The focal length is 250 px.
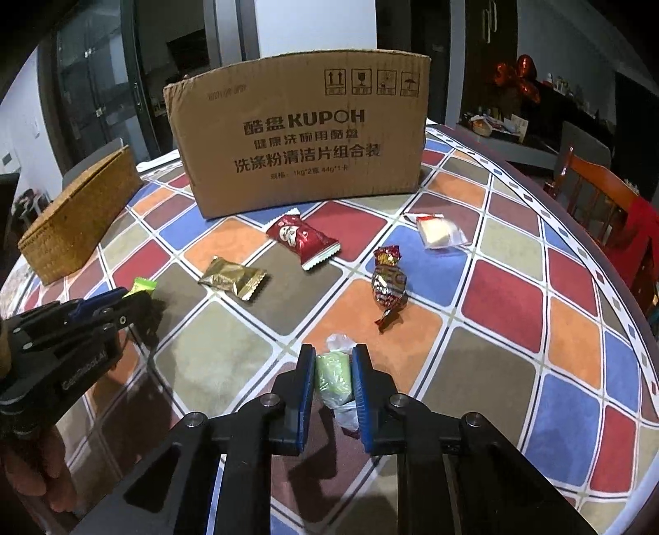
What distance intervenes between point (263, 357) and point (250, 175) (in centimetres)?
16.5

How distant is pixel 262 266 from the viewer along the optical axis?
0.19 m

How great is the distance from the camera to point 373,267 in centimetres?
18.7

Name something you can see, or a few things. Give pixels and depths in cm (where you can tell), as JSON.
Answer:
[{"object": "tall corrugated cardboard box", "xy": [297, 136], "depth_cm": 19.1}, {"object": "clear-wrapped pale square", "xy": [437, 233]}, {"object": "twisted foil candy", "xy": [387, 284], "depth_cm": 15.3}, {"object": "soft pale-green sweet", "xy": [332, 377], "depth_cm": 10.9}]

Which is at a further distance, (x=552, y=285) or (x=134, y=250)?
(x=134, y=250)

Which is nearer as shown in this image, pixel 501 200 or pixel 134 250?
pixel 134 250

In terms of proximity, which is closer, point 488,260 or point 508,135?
point 488,260

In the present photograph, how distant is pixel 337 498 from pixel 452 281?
15.9cm

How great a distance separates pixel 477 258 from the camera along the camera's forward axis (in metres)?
0.19

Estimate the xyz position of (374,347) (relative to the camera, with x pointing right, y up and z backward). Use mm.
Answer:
(24, -37, -144)

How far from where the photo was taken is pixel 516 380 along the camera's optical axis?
4.67 inches

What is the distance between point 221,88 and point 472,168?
343 millimetres

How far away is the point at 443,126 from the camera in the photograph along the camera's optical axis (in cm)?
48.7

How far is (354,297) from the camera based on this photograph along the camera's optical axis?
0.554 ft

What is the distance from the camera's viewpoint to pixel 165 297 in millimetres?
177

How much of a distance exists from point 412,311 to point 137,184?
518 mm

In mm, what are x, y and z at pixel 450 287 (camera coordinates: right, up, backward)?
(84, -3, -170)

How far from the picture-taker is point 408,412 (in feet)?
0.23
